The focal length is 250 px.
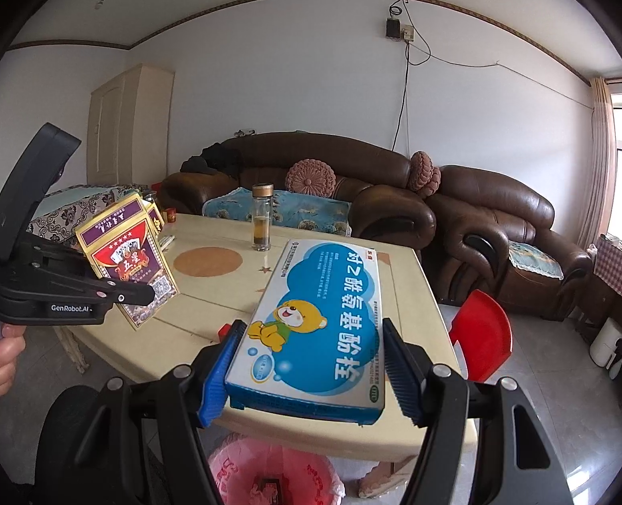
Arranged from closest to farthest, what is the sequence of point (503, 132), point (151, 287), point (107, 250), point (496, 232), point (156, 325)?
1. point (107, 250)
2. point (151, 287)
3. point (156, 325)
4. point (496, 232)
5. point (503, 132)

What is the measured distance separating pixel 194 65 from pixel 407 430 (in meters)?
3.282

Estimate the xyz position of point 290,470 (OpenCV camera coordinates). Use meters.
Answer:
(-0.051, 0.537, 0.428)

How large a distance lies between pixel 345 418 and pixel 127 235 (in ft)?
0.596

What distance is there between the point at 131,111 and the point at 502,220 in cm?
365.0

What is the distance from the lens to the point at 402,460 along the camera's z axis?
0.278m

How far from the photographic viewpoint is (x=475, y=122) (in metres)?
1.608

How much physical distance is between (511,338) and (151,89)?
3314 mm

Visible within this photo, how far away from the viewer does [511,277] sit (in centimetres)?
112.4

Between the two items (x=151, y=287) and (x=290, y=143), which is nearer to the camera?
(x=151, y=287)

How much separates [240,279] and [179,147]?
8.400ft

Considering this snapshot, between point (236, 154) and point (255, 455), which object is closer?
point (255, 455)

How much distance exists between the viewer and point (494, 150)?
1637mm

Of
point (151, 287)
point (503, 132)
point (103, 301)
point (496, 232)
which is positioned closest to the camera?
point (103, 301)

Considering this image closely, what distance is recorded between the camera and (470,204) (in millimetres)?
1635

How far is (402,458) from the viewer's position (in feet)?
0.890

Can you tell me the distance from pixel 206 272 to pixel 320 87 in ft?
6.534

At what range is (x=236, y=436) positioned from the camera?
37.7 cm

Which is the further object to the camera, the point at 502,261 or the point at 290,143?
the point at 290,143

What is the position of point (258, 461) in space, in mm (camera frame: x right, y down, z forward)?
(-126, 492, 416)

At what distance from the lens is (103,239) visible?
130 millimetres

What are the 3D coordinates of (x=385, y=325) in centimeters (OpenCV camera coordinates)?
(3.4, 3.4, 10.6)

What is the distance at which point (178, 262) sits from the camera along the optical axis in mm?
635
